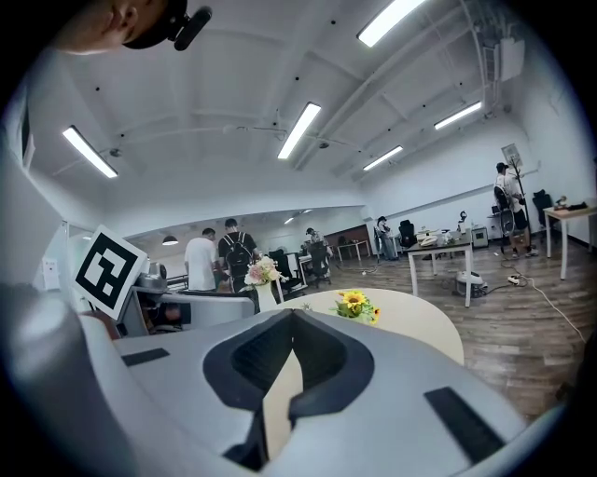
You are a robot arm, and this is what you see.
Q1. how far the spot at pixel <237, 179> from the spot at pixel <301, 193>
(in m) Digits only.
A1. 1.71

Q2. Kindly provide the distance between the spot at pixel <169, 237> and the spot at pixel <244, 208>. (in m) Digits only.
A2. 3.14

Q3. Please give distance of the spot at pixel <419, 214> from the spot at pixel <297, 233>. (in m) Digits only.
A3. 4.15

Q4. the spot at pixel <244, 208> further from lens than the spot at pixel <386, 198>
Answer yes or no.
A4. No

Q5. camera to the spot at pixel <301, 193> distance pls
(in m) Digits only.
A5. 3.74

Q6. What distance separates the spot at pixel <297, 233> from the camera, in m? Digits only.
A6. 5.27

